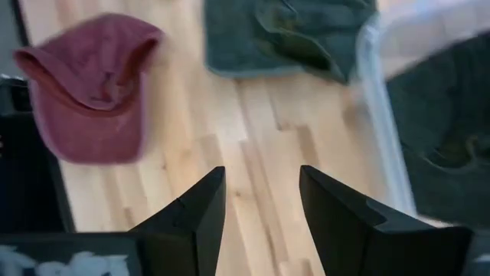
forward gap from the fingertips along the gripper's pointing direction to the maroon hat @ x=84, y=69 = 29.5 centimeters
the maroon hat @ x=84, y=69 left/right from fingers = 25.6 centimeters left
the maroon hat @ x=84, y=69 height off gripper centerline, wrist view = 2.1 centimeters up
